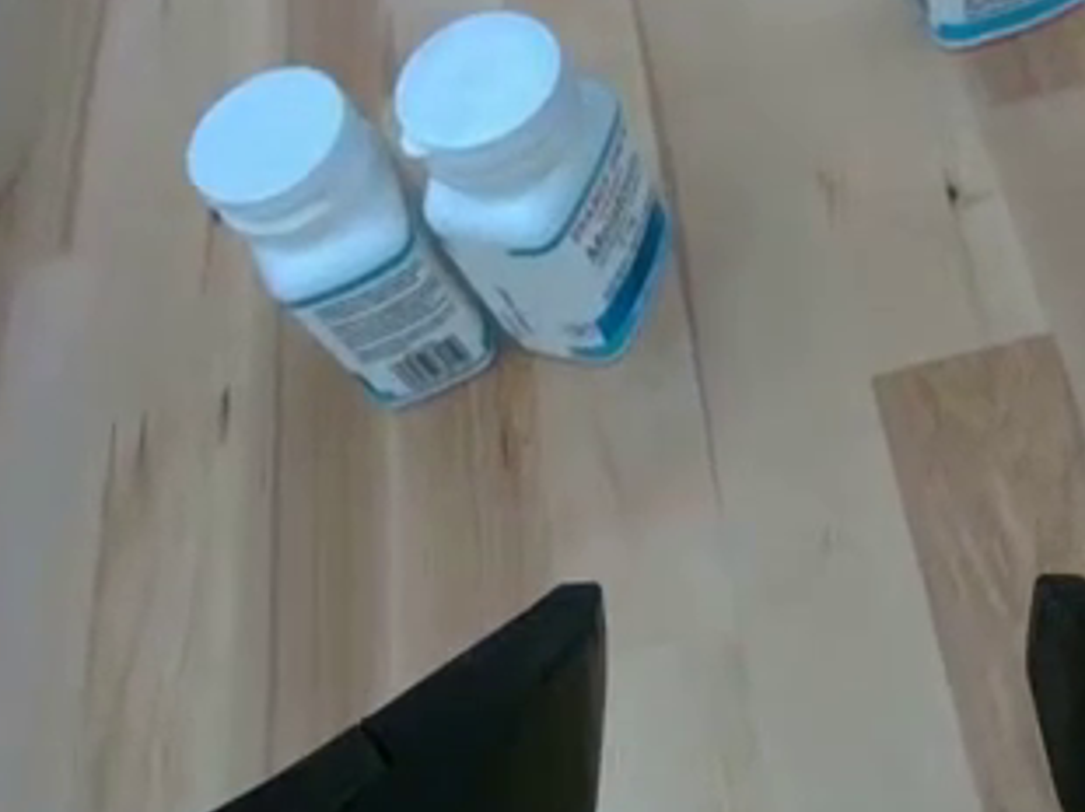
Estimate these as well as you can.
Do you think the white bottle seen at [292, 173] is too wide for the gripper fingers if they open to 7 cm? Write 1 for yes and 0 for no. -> 0
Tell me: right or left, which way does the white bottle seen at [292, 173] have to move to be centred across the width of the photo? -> right
